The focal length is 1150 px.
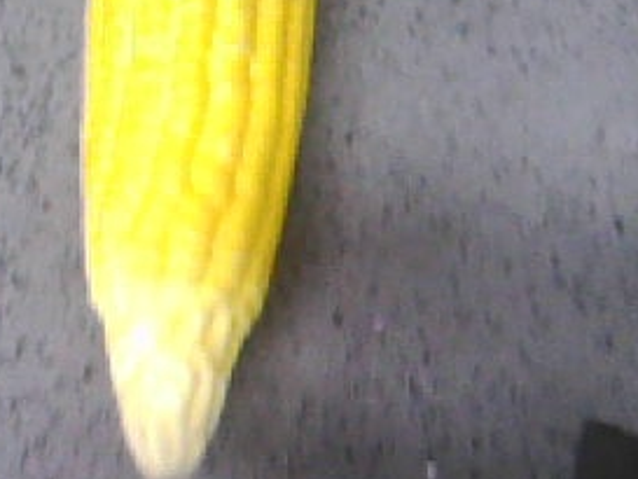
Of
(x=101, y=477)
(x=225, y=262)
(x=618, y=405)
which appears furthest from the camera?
(x=618, y=405)

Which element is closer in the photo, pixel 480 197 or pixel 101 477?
pixel 101 477

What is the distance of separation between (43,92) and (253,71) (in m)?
0.061

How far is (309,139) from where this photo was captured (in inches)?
10.44

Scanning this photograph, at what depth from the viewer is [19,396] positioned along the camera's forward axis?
0.241 m

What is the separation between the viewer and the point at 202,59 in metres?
0.219

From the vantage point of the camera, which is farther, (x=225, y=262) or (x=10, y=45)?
(x=10, y=45)

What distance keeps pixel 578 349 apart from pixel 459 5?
8.4cm

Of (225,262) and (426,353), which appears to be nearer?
(225,262)

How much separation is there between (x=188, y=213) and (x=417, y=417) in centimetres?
7.4

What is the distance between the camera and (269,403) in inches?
9.81

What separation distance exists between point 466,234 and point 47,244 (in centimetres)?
9.4

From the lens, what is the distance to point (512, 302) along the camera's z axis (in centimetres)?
26.3

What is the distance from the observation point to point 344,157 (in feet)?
0.870

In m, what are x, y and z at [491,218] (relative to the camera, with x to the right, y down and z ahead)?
(0.039, -0.005, 0.267)

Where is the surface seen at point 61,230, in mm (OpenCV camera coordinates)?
(-57, -2, 251)

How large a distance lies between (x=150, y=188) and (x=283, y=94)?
3.5cm

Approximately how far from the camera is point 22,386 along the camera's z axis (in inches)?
9.52

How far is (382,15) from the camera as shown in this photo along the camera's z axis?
275mm

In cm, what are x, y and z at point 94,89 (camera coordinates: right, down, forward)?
(-4.5, -3.0, 22.6)

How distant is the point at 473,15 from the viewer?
0.278 metres

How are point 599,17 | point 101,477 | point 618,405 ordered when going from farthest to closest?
point 599,17
point 618,405
point 101,477

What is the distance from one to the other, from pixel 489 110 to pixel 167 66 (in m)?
0.087
